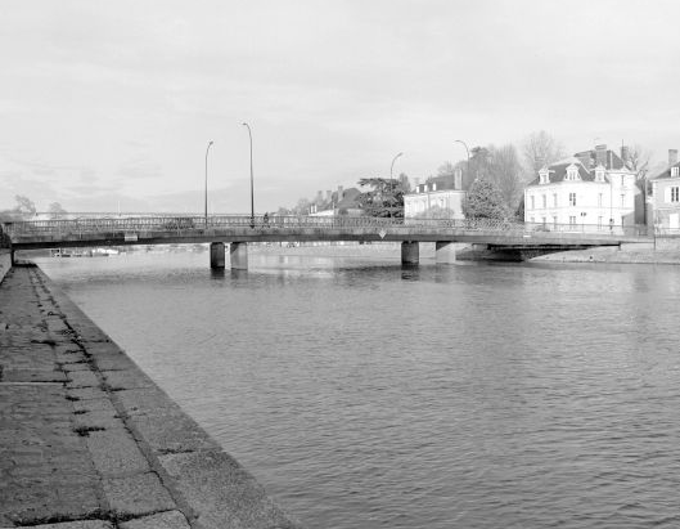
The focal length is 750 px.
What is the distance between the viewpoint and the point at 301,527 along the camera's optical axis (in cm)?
508

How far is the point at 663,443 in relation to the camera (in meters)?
9.83

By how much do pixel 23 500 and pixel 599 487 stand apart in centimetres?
594

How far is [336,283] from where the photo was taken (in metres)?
47.8

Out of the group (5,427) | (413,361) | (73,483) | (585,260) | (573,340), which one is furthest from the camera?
(585,260)

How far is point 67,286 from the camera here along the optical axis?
159 ft

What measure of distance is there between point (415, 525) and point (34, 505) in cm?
354

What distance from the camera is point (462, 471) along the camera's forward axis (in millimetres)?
8774

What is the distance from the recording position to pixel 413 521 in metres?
7.23

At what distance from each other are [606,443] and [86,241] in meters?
53.3

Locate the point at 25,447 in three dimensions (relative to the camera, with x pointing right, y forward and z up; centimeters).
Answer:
(-288, 683, -167)

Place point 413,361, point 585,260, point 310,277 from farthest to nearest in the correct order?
1. point 585,260
2. point 310,277
3. point 413,361

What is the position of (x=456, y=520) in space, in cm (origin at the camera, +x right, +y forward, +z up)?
(115, 728, -250)

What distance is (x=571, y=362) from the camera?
53.5 feet

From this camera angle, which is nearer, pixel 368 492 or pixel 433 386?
pixel 368 492

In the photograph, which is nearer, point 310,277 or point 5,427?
point 5,427

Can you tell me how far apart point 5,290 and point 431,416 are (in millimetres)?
23638

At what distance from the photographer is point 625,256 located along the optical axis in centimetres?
7109

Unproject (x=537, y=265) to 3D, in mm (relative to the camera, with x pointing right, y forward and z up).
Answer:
(19139, 72469, -133)

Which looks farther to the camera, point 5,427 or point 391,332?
point 391,332

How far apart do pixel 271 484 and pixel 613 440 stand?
4.74 meters

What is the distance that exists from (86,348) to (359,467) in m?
6.60

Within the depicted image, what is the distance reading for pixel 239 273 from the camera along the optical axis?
6496 cm
